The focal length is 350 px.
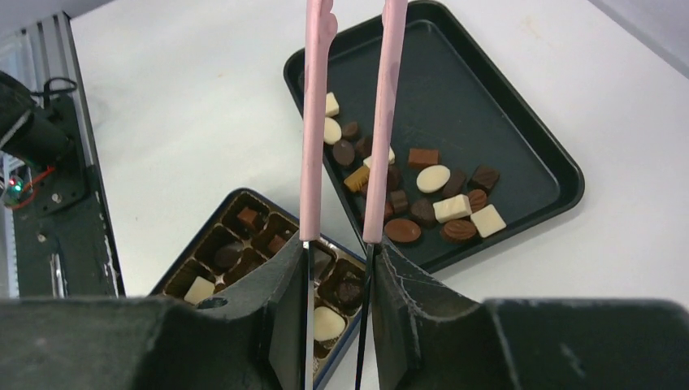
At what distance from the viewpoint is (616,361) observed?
0.030 metres

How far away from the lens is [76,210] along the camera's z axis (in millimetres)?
456

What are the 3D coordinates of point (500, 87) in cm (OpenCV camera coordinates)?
(19.0, -13.1, 42.0)

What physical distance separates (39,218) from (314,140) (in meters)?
0.519

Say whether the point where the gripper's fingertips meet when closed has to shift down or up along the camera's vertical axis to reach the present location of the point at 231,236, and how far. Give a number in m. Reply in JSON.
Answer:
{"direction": "down", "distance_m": 0.027}

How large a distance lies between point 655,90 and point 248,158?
1.634 feet

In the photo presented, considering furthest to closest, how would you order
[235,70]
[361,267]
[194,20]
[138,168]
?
[194,20] > [235,70] > [138,168] > [361,267]

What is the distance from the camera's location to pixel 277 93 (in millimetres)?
487

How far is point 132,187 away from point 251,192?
0.669ft

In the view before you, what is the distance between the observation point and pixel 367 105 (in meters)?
0.458

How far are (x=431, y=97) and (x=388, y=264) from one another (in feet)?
1.279

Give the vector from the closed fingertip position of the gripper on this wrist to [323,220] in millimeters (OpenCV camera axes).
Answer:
(-20, 11, 255)

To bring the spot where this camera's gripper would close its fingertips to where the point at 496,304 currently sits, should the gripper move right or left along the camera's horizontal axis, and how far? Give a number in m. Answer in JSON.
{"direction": "right", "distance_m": 0.017}

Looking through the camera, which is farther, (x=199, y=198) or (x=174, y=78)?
(x=174, y=78)

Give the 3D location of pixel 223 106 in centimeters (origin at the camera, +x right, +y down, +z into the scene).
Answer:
(-16.7, -12.6, 49.2)

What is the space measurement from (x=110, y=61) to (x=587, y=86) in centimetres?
69.7

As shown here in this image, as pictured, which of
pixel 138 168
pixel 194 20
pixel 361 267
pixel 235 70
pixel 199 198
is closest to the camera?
pixel 361 267

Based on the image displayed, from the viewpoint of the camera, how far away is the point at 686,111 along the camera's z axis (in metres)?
0.396

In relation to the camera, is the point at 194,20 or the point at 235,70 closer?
the point at 235,70

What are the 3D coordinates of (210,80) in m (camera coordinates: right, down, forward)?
(-0.194, -0.170, 0.515)

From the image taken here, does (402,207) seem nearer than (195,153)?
Yes

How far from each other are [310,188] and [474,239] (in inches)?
11.53

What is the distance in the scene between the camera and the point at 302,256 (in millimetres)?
112

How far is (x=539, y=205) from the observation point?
0.376 meters

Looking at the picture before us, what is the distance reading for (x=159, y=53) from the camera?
554mm

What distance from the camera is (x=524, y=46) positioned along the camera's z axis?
462 millimetres

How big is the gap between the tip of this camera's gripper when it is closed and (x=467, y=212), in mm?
249
